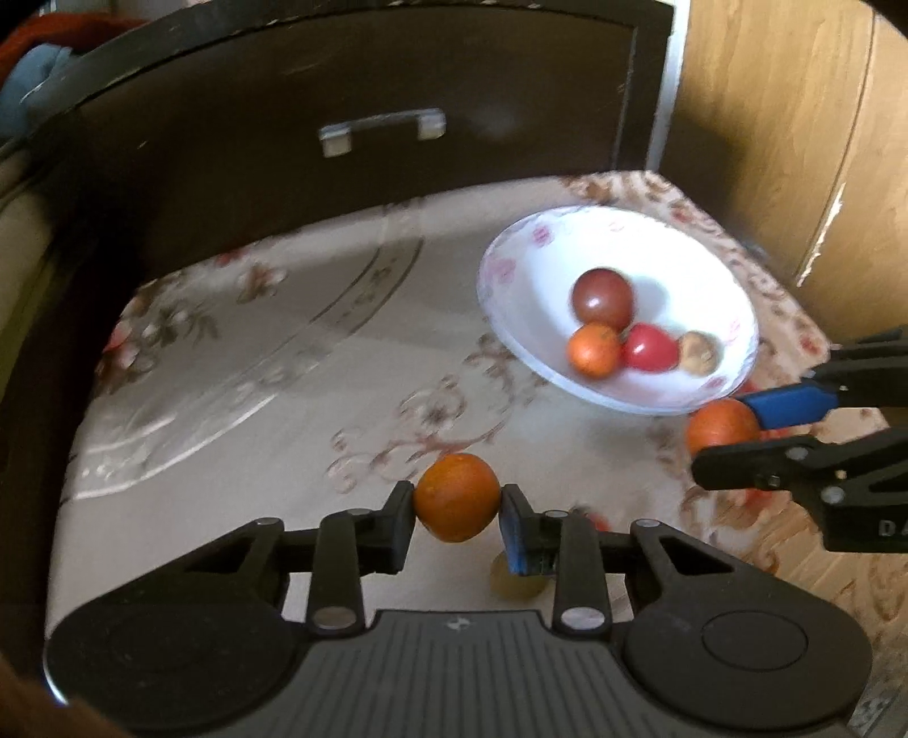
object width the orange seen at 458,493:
1.3 in
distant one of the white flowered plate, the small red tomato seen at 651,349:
The white flowered plate
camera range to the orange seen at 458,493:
5.7 in
